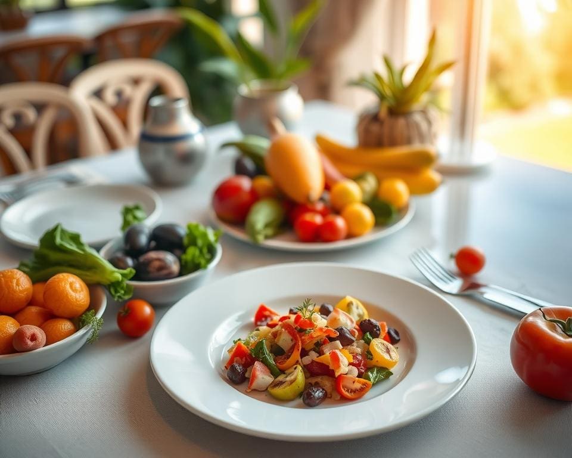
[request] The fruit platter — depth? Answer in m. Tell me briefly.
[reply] Roughly 1.167 m.
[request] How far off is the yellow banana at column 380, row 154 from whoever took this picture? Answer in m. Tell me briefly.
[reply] 1.251 m.
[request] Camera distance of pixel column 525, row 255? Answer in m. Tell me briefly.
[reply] Around 1.102 m.
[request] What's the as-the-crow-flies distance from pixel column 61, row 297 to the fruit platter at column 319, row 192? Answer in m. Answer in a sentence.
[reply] It comes to 0.384 m.
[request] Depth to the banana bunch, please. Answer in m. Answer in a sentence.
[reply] It's 1.245 m away.
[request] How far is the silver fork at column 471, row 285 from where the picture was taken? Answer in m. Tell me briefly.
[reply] Roughly 1.027 m from the viewpoint.
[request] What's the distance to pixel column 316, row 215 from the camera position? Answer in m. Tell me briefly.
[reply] Close to 1.130 m.
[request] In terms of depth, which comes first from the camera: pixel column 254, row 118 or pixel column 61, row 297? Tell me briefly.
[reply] Closer: pixel column 61, row 297
